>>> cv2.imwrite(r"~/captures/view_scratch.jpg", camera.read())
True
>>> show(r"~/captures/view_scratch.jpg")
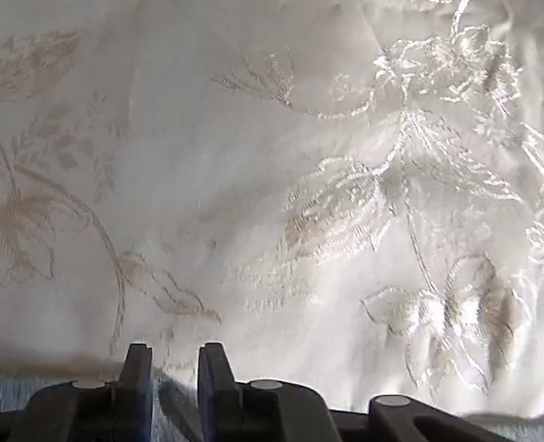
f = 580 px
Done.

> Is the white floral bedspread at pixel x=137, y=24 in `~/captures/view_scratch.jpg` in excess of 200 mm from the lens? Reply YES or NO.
YES
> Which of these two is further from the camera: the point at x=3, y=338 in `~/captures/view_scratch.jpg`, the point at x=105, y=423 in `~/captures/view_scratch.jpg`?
The point at x=3, y=338 in `~/captures/view_scratch.jpg`
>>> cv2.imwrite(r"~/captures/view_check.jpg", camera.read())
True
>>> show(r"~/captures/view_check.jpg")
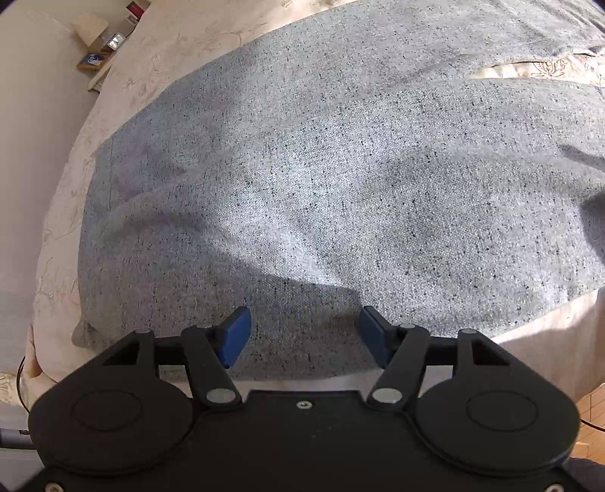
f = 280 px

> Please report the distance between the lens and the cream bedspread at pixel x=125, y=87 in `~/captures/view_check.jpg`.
445 mm
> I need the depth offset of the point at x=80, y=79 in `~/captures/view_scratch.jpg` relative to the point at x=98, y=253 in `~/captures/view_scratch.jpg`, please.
45 mm
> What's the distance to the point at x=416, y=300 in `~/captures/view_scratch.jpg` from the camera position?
275 mm
